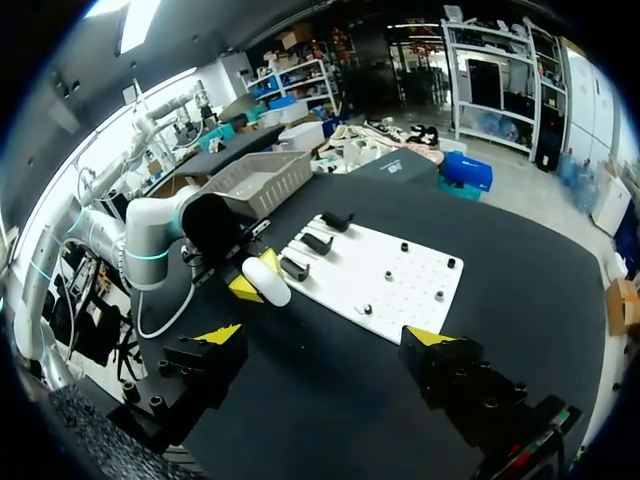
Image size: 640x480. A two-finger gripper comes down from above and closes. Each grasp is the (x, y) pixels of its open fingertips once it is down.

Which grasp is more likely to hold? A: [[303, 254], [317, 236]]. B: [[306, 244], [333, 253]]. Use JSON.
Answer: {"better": "A", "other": "too_narrow"}

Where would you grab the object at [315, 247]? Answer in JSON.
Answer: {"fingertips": [[311, 256], [325, 239]]}

